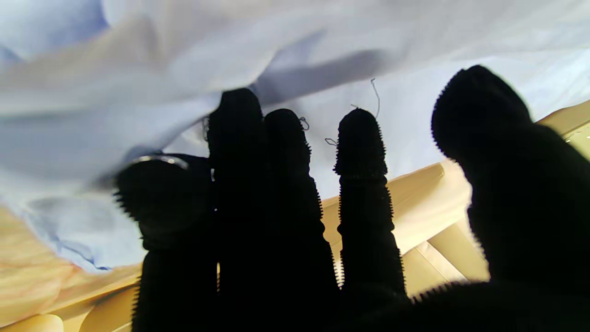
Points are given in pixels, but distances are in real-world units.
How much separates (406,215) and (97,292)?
1.816 feet

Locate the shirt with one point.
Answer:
(322, 42)

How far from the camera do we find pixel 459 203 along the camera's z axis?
1.916 ft

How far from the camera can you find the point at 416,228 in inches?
20.35

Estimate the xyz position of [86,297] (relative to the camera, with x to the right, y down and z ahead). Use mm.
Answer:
(-302, 190, 357)

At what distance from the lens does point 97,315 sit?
0.350m

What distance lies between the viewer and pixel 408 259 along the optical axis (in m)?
0.481

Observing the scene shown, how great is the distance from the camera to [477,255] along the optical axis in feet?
1.689

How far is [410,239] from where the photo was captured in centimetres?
50.2

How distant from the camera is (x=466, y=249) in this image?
0.518 m

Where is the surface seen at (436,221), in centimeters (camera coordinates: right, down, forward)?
(29.8, 12.0, 53.9)

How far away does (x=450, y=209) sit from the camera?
56.6 cm
